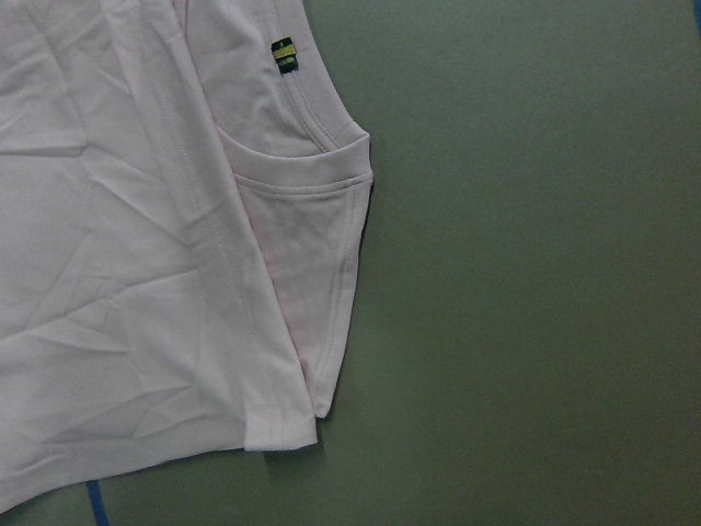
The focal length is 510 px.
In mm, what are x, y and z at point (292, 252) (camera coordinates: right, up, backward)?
(-33, 5, -282)

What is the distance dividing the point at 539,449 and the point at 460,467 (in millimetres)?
41

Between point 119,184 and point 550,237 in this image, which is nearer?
point 550,237

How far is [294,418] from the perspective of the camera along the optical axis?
0.28 meters

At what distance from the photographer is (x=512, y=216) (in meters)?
0.25

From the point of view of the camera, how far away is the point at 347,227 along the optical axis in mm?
272

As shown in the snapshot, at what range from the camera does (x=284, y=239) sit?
0.28 metres

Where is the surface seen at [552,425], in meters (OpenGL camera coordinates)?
(0.101, -0.083, -0.256)

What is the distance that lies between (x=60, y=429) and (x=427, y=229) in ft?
0.87

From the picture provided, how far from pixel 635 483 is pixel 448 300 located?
127 mm

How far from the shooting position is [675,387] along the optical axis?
0.24 meters

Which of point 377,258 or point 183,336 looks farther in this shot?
point 183,336

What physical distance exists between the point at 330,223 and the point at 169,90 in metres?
0.12

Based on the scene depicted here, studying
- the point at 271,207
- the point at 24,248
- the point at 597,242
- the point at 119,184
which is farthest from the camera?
the point at 24,248

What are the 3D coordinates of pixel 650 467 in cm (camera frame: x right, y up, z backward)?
(14.5, -10.1, -24.6)

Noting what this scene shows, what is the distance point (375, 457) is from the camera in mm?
279

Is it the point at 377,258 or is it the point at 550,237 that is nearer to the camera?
the point at 550,237

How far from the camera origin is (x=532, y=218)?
0.25 metres

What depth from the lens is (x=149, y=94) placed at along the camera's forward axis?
0.29 metres

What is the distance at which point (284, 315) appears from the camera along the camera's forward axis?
286 millimetres

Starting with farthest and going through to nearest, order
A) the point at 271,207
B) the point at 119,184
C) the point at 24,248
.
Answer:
the point at 24,248, the point at 119,184, the point at 271,207

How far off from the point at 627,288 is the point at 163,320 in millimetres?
253

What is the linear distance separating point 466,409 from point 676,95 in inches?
7.11
